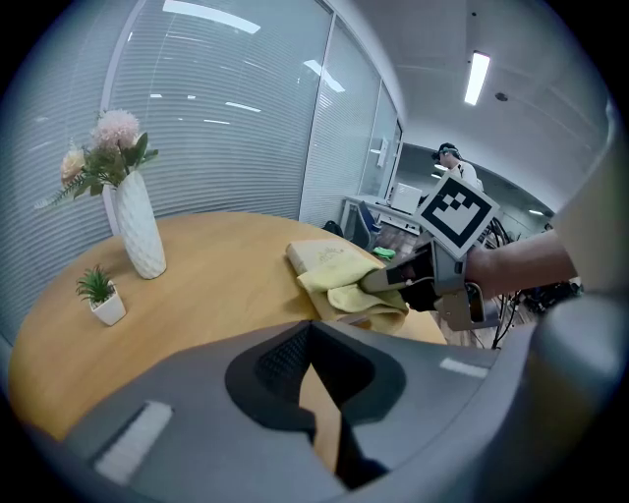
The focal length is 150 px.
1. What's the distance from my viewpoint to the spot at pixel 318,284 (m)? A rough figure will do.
I'd say 0.21 metres.
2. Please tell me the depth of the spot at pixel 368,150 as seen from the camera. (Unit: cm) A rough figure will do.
Around 163 centimetres.
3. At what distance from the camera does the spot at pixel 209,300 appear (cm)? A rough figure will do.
Estimated at 21 centimetres.
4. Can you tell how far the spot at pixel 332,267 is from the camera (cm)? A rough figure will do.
Looks like 23 centimetres.
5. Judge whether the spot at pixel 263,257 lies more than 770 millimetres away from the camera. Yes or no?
No
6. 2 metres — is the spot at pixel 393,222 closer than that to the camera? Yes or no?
No
